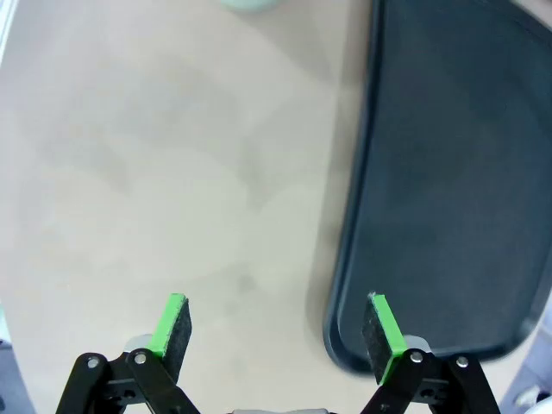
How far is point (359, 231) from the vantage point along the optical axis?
0.22 meters

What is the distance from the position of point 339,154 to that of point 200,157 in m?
0.09

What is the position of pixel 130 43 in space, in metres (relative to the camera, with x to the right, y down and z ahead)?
(-0.102, -0.119, 0.177)

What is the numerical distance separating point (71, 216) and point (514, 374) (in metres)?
0.52

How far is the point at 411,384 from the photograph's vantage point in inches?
2.98

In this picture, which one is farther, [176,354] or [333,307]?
[333,307]

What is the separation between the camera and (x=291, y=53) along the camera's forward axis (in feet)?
0.62

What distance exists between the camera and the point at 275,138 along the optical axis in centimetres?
20.1

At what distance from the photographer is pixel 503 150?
21.2 centimetres

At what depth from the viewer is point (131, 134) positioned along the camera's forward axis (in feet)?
0.63

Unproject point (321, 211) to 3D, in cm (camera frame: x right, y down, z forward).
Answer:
(3.0, -0.2, 21.4)

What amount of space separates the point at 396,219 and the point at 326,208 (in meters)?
0.05

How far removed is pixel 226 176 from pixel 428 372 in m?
0.17

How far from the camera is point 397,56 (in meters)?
0.19

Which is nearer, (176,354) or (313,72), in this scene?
(176,354)

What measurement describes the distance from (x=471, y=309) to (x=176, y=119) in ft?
0.97

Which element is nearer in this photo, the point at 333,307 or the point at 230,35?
the point at 230,35

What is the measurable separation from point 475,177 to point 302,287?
0.17 m

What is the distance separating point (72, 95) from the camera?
181 millimetres

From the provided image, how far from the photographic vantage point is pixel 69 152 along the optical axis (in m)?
0.19

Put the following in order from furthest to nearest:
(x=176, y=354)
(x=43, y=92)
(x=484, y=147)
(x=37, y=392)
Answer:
(x=37, y=392) → (x=484, y=147) → (x=43, y=92) → (x=176, y=354)

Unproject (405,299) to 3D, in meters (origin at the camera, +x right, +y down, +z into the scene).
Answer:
(0.104, 0.069, 0.232)

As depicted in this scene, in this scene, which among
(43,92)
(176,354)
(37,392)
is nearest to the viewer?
(176,354)
